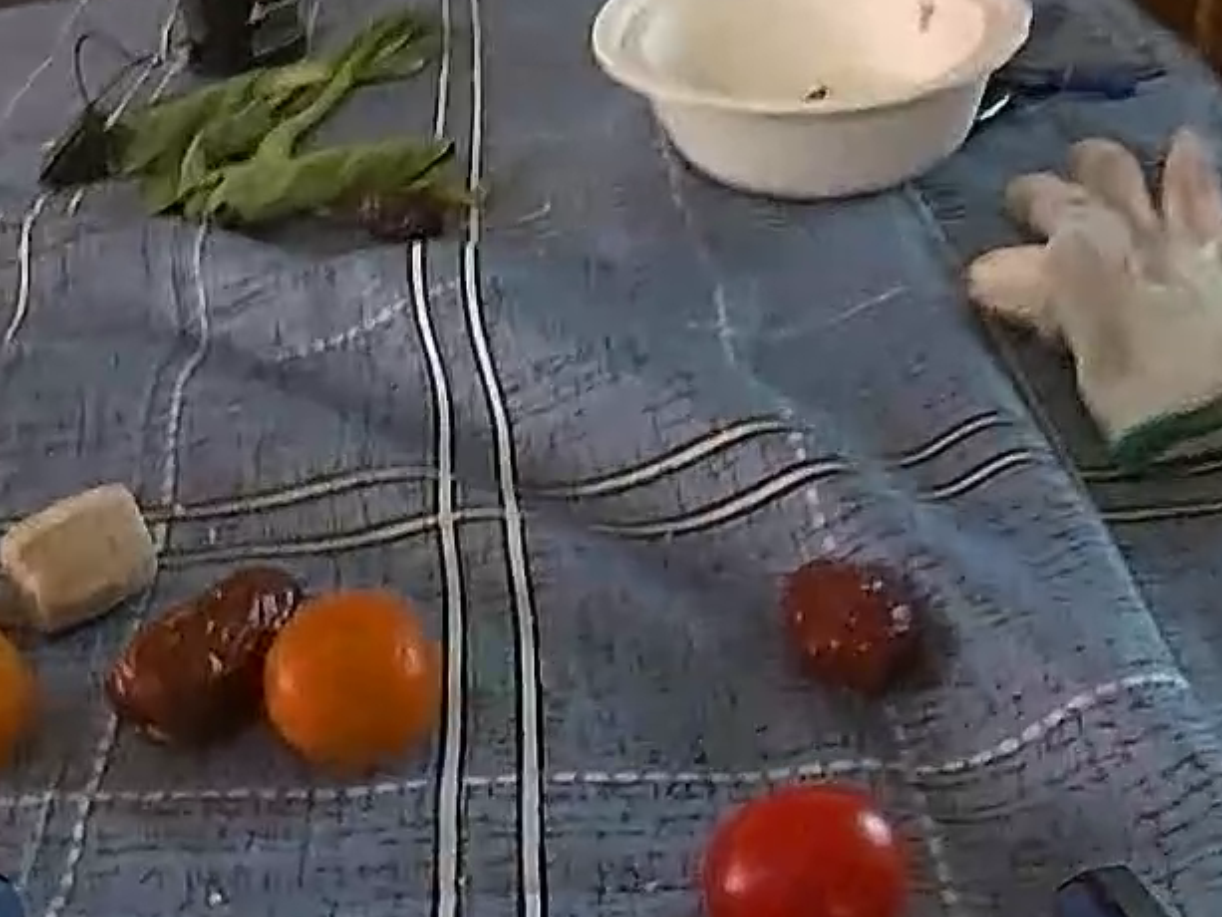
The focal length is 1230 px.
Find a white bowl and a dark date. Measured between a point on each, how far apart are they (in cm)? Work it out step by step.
White bowl: at (812, 60), depth ≈ 43.3 cm
Dark date: at (852, 622), depth ≈ 22.6 cm
Gap in the image plane ≈ 19.8 cm
Depth gap = 43.3 - 22.6 = 20.7 cm
Total distance = sqrt(gap in the image plane^2 + depth gap^2) = sqrt(19.8^2 + 20.7^2) = 28.6 cm
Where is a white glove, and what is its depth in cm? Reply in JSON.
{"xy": [1161, 300], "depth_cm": 28.9}
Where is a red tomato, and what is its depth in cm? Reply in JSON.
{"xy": [806, 872], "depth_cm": 17.6}
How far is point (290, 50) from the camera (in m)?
0.544
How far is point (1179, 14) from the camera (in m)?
1.069
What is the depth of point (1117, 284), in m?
0.298
